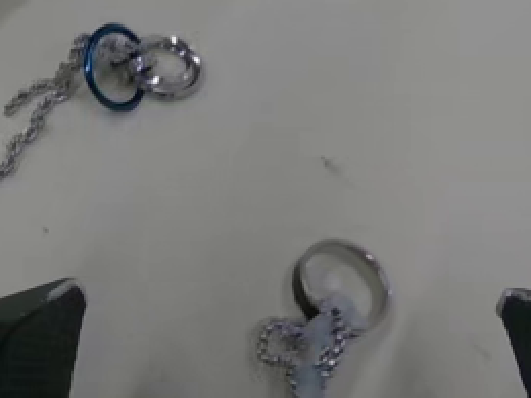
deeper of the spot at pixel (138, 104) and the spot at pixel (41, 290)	spot at pixel (138, 104)
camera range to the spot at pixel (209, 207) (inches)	5.4
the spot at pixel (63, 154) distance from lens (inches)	5.5
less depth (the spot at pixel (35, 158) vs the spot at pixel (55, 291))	spot at pixel (55, 291)
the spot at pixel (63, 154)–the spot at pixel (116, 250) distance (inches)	1.1
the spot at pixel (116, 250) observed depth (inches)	5.0
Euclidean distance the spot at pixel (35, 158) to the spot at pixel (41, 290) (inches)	2.2
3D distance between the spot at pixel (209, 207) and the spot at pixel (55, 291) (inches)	2.0
